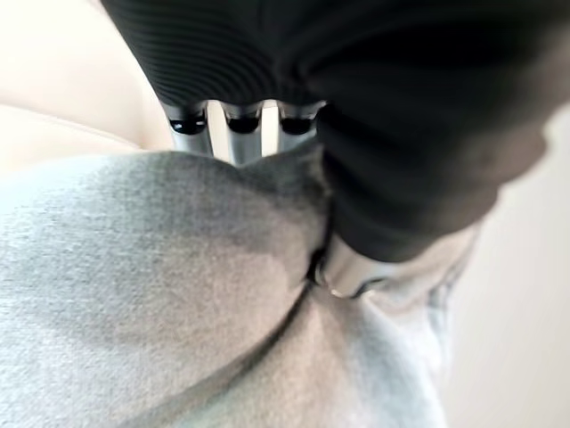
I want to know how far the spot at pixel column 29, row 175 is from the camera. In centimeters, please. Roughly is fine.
Approx. 7cm.
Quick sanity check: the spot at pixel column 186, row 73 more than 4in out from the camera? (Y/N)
N.
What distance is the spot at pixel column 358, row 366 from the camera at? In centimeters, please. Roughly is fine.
Approx. 9cm.
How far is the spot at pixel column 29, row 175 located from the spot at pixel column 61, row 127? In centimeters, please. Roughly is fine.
Approx. 50cm.
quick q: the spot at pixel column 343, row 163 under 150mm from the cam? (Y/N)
Y.
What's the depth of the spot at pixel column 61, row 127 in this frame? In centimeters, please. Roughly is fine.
Approx. 44cm.
